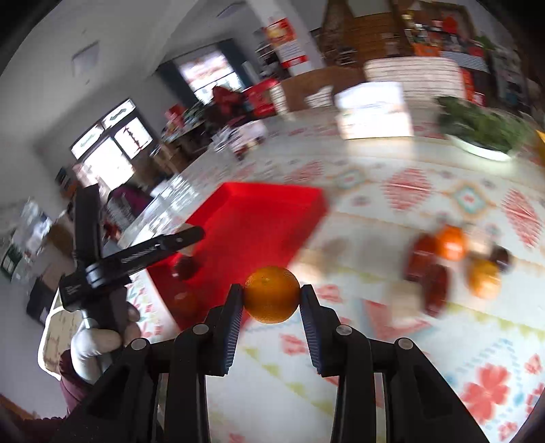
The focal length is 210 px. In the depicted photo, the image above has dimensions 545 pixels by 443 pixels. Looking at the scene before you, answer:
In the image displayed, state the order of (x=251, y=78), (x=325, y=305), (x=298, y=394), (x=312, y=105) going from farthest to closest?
1. (x=251, y=78)
2. (x=312, y=105)
3. (x=325, y=305)
4. (x=298, y=394)

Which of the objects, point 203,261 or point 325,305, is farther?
point 203,261

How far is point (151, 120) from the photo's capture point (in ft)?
13.74

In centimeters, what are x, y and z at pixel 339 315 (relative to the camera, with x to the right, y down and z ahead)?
(6.5, 7.4, 17.6)

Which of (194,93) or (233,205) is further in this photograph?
(194,93)

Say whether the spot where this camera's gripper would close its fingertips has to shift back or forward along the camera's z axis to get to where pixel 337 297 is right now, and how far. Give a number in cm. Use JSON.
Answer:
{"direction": "forward", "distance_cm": 6.0}

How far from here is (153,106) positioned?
410.1cm

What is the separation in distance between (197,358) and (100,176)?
5.59m

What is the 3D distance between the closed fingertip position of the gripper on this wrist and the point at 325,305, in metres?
0.09

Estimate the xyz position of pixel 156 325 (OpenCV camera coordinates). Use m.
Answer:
(-0.178, 0.143, 0.275)

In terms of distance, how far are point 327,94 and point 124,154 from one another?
5.16m

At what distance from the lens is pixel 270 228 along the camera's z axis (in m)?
0.30

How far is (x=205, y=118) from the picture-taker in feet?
10.40

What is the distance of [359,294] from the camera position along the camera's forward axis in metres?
0.18

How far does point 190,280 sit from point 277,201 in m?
0.19

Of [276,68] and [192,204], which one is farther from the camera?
[276,68]

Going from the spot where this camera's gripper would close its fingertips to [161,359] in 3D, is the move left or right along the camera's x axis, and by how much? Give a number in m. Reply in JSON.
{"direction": "left", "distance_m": 0.043}

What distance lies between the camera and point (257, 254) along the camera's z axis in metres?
0.28

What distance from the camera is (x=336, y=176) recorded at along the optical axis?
0.32 metres

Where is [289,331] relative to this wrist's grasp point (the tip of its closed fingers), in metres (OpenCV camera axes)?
(0.018, 0.056, 0.059)

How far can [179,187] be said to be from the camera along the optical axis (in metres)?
0.70

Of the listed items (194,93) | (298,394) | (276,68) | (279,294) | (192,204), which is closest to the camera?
(279,294)

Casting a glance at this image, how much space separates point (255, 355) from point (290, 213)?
0.646ft

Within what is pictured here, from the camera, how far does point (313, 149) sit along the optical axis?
1.389ft

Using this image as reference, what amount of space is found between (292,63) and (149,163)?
415.1 cm

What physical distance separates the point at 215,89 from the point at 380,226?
12.865ft

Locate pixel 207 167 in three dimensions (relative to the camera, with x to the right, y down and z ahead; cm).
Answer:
(-21.8, -24.3, 69.7)
